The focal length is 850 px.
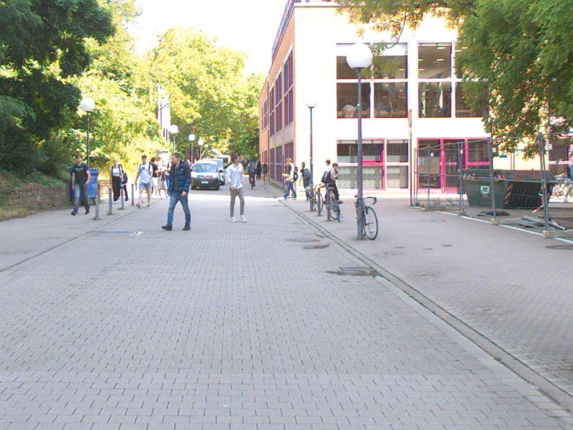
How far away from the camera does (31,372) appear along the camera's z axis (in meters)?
6.36

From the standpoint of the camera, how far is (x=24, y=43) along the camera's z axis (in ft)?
91.5

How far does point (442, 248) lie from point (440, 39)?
96.0 ft

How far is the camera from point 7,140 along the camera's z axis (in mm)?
28625

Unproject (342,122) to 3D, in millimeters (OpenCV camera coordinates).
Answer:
(2838, -4405, 42943)

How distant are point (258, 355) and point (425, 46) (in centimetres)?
4055

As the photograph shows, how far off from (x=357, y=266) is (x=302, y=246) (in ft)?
12.2

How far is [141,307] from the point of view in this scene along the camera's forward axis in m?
9.39

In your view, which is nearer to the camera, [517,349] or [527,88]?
[517,349]

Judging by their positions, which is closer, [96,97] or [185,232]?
[185,232]

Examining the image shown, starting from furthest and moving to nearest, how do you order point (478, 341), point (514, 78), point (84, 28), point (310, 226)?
point (84, 28)
point (310, 226)
point (514, 78)
point (478, 341)

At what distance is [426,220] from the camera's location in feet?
73.1

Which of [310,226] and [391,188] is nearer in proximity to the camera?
[310,226]

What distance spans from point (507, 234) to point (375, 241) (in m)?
2.72

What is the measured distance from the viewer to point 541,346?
731cm

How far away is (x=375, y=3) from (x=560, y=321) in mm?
22173

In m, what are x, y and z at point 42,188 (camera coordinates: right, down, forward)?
(-8.48, -0.87, 29.33)

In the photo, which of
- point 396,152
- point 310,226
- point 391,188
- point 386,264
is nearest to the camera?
point 386,264

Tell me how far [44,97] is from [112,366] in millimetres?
24589

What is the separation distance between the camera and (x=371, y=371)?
261 inches

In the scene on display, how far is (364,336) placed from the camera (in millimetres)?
7971

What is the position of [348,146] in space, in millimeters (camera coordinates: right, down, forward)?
(3796, -4005, 52638)

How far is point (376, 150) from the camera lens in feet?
174
